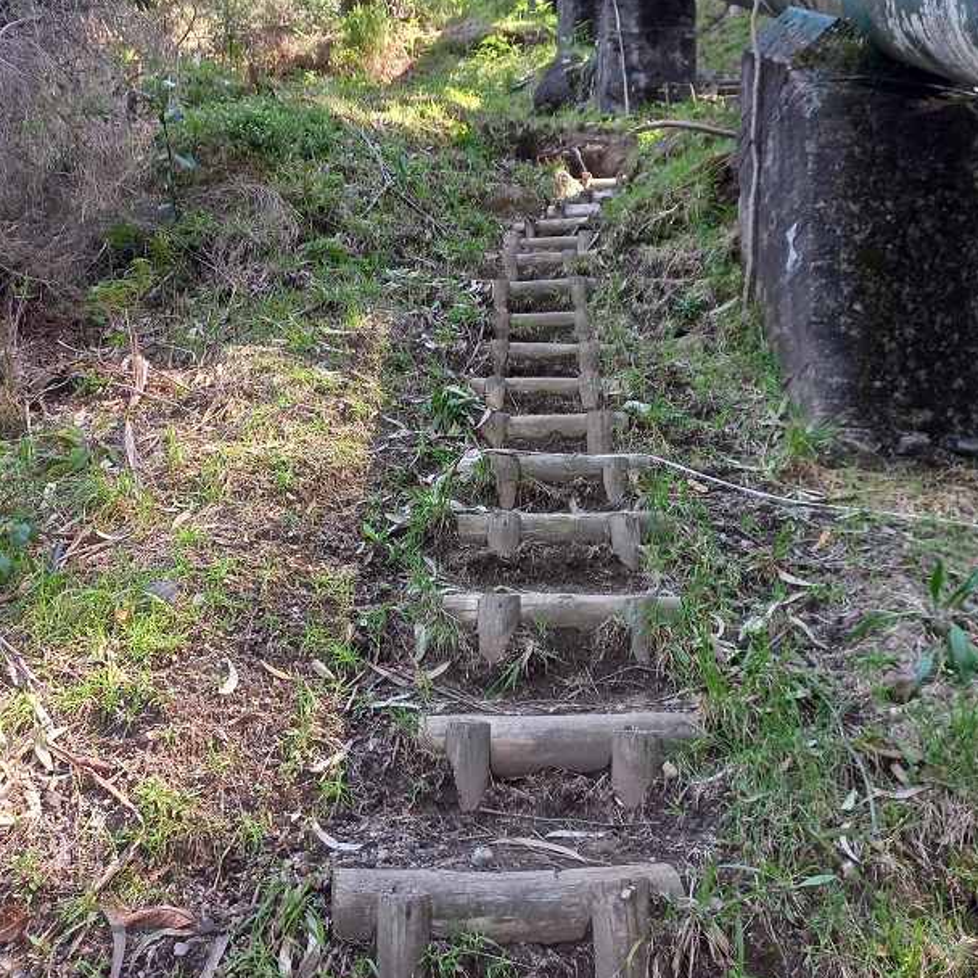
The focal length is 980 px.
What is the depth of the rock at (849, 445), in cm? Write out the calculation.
Edges: (823, 446), (879, 449)
Actual size ≈ 21.5 cm
Size in pixels = √((879 − 823)² + (449 − 446)²) = 56 px
Distance = focal length × actual size / size in pixels = 980 × 21.5 / 56 = 376.2 cm
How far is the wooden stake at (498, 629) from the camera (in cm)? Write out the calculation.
Edges: (499, 591), (494, 666)
Actual size ≈ 24.0 cm
Size in pixels = √((499 − 494)² + (666 − 591)²) = 75 px
Distance = focal length × actual size / size in pixels = 980 × 24.0 / 75 = 313.6 cm
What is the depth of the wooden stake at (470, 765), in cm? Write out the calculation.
Edges: (467, 719), (467, 811)
Actual size ≈ 25.5 cm
Size in pixels = 811 − 719 = 92 px
Distance = focal length × actual size / size in pixels = 980 × 25.5 / 92 = 271.6 cm
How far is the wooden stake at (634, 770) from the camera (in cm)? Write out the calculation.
Edges: (636, 732), (630, 810)
Actual size ≈ 21.4 cm
Size in pixels = √((636 − 630)² + (810 − 732)²) = 78 px
Distance = focal length × actual size / size in pixels = 980 × 21.4 / 78 = 268.9 cm
